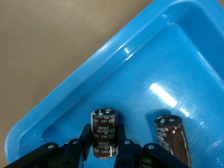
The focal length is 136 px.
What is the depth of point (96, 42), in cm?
15.8
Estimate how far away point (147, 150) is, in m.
0.11
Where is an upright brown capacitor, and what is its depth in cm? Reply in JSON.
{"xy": [105, 135], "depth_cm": 13.9}
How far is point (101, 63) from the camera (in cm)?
13.0
